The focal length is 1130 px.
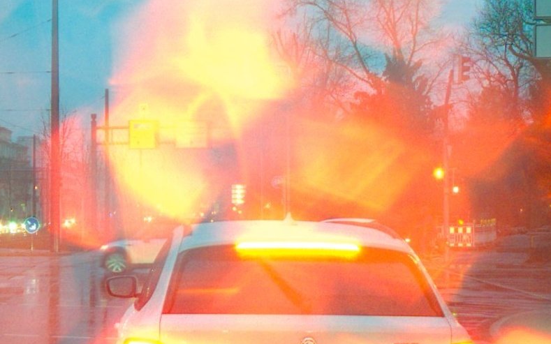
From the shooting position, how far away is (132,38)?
68.6 metres

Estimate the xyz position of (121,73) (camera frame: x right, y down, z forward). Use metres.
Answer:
(-9.46, -5.72, 68.81)

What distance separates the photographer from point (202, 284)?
4.90 meters

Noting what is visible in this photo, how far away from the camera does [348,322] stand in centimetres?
489

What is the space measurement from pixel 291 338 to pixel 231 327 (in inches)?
10.4

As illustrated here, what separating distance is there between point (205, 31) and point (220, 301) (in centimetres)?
6490

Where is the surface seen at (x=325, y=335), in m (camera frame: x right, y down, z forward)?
(0.21, 0.67, 4.85)

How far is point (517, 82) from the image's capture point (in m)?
16.8

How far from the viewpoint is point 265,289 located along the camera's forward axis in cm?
487

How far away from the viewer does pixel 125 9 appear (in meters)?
68.4

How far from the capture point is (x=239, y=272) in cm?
491

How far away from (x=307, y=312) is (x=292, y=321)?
8cm

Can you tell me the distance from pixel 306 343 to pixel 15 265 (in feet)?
133

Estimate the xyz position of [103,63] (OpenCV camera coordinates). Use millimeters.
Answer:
(-10509, -6271, 68563)

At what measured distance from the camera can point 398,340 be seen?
16.0 ft

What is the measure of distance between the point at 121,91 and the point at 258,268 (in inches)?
2552

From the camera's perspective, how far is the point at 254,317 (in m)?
4.87
